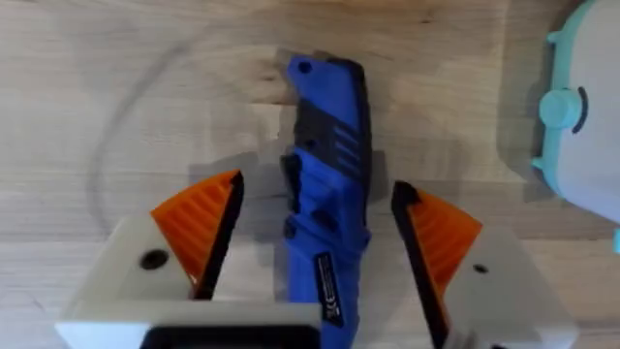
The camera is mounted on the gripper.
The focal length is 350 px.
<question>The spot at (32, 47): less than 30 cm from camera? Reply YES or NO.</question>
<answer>YES</answer>
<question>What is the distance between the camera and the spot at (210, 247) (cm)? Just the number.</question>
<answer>16.0</answer>
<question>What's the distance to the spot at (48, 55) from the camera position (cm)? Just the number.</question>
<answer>19.7</answer>
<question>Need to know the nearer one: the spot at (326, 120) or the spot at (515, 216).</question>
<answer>spot at (326, 120)</answer>
